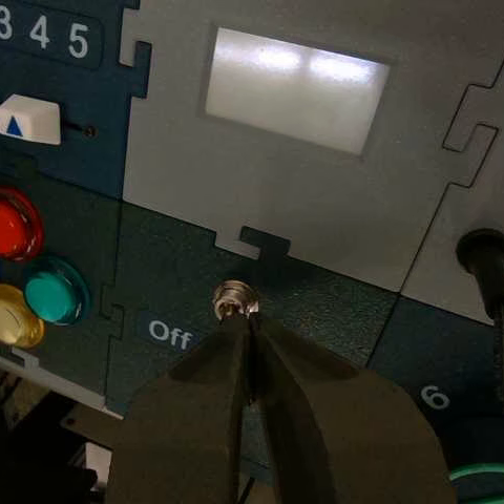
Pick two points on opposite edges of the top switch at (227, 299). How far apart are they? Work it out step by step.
Actual size ≈ 1.6 cm
Opposite edges: (212, 303), (255, 294)
Size in pixels = √((255 − 212)² + (303 − 294)²) = 44 px
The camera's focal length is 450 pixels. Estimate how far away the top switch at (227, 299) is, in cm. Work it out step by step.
Depth = focal length × actual size ÷ size in pixels = 450 × 1.6 ÷ 44 = 16.4 cm
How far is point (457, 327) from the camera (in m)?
0.139
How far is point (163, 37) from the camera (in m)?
0.136
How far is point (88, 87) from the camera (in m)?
0.152
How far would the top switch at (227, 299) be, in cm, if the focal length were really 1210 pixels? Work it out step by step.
Depth = focal length × actual size ÷ size in pixels = 1210 × 1.6 ÷ 44 = 44.0 cm
